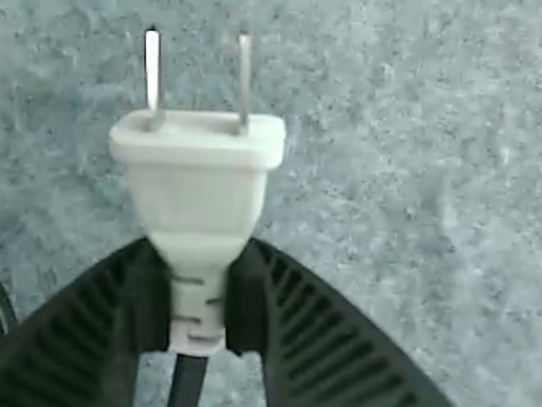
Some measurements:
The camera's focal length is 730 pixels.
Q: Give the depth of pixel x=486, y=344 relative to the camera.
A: 0.209 m
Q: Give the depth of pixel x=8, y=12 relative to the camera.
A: 0.222 m
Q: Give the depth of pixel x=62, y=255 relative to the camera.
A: 0.202 m
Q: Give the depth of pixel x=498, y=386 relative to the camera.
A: 0.204 m
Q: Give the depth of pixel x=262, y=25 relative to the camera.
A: 0.231 m
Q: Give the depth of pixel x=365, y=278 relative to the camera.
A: 0.211 m
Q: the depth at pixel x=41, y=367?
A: 0.098 m
